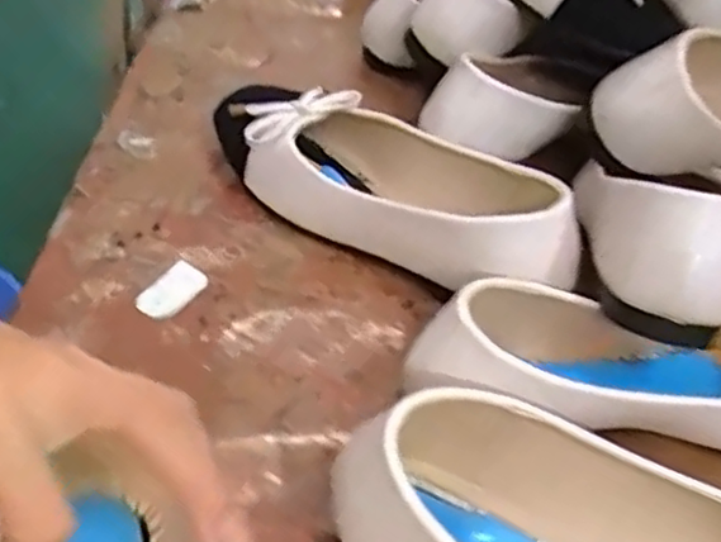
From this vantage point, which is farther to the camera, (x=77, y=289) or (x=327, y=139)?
(x=327, y=139)

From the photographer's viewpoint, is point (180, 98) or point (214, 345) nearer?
point (214, 345)

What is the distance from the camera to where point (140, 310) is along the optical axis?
41.2 centimetres

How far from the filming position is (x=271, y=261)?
449mm

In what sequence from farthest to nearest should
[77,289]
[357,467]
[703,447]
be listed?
[77,289]
[703,447]
[357,467]

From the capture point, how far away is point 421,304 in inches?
17.01

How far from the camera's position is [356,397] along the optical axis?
38.3cm

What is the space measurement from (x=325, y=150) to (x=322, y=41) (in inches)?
7.64

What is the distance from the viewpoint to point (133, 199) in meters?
0.47

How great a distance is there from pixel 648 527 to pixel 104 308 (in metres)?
0.26

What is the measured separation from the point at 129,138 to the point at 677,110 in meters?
0.32

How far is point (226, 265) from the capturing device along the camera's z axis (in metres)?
0.44

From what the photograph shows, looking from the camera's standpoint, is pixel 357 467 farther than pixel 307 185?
No

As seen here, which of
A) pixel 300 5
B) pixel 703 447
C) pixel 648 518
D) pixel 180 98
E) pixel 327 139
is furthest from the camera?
pixel 300 5

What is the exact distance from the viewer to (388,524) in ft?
0.93

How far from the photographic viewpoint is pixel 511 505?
337 millimetres

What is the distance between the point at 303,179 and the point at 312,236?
3.3 centimetres

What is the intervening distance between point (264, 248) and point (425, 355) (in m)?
0.14

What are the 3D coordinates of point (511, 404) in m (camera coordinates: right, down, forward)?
(0.056, 0.050, 0.315)

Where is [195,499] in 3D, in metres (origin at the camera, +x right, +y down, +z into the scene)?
(-0.051, 0.071, 0.259)

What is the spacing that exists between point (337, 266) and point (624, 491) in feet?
0.63

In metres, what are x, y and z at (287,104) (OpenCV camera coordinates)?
(-0.043, -0.097, 0.483)

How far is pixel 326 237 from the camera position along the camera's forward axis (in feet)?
1.51
